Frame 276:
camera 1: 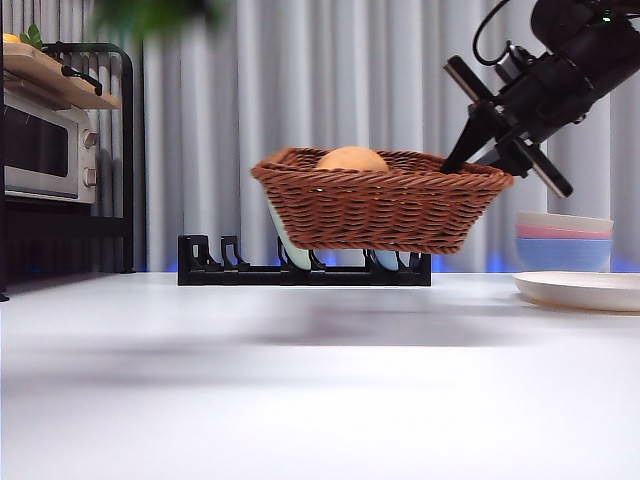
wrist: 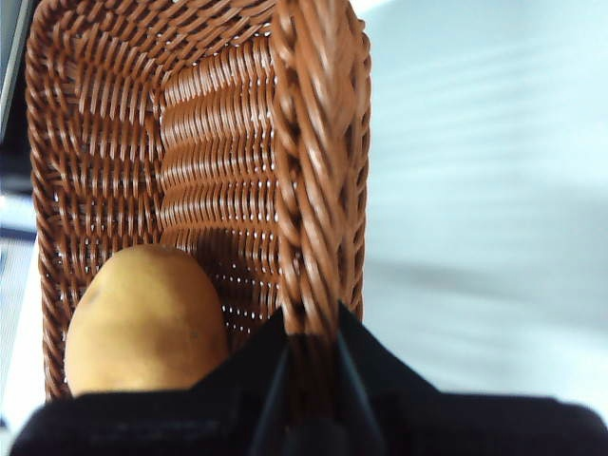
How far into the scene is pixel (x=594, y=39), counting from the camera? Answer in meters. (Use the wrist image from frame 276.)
I'd estimate 0.221 m.

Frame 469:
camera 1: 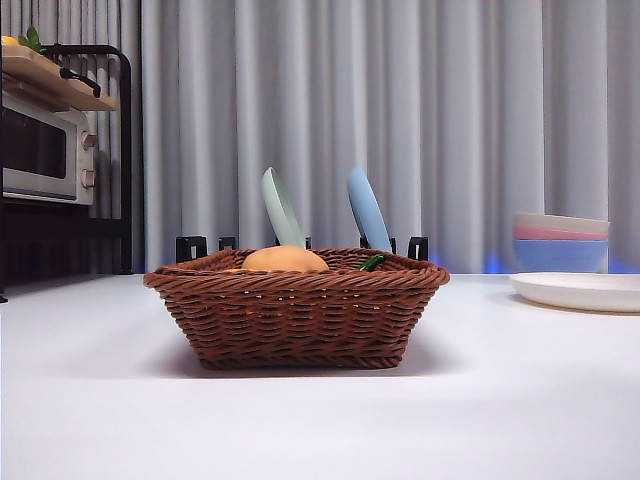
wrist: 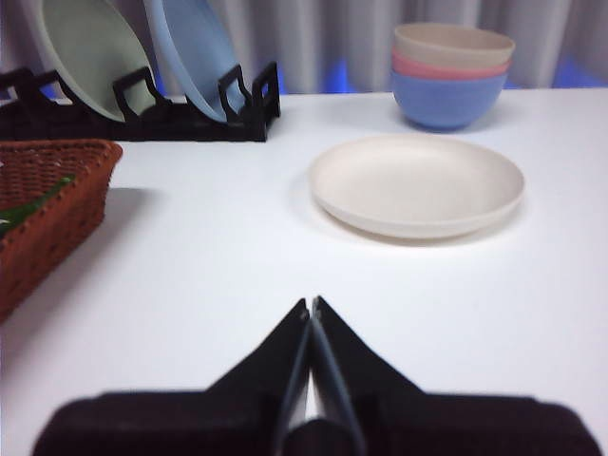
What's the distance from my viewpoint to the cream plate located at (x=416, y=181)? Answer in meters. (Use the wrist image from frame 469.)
About 0.446 m from the camera.

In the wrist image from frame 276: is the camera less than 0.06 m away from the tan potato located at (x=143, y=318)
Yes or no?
no

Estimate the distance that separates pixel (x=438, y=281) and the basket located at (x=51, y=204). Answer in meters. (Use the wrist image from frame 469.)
Best guess: 0.286 m.

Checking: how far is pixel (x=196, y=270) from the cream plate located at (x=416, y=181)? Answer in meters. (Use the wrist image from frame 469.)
It's about 0.241 m.

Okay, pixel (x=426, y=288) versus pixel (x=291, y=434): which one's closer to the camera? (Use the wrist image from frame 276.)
Pixel (x=291, y=434), it seems.

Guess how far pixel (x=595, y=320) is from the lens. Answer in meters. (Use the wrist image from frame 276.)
0.201 m.

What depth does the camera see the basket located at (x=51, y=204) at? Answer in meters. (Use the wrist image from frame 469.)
It's roughly 0.307 m from the lens.

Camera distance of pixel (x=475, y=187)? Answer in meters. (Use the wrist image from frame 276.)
Looks like 0.252 m.

